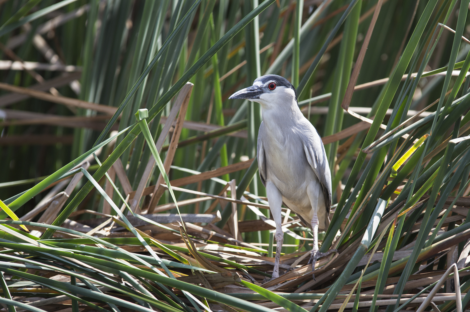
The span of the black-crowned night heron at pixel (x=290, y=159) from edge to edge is 0.17 metres.
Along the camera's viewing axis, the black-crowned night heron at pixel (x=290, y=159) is 1.26 metres out.
